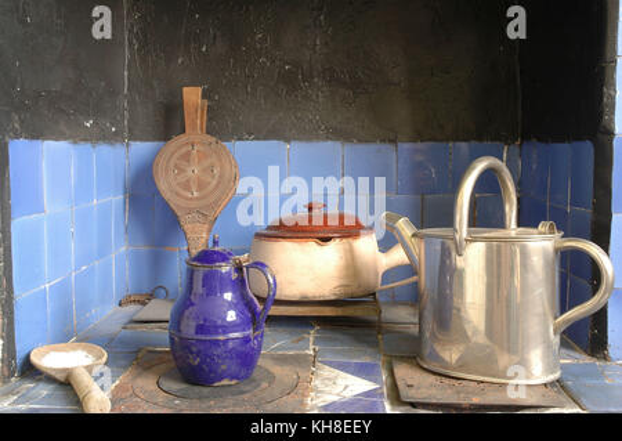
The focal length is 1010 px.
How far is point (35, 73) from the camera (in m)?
1.612
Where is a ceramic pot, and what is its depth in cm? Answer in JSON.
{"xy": [322, 257], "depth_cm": 176.7}
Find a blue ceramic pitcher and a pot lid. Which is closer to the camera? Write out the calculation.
Blue ceramic pitcher: at (219, 320), depth ~ 145.7 cm
Pot lid: at (315, 226), depth ~ 179.4 cm
Compare the depths: 145.7 < 179.4
Closer to the camera: blue ceramic pitcher
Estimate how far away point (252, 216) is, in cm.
203.8
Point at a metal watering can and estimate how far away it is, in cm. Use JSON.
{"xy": [494, 289], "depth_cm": 149.1}
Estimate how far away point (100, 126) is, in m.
1.874
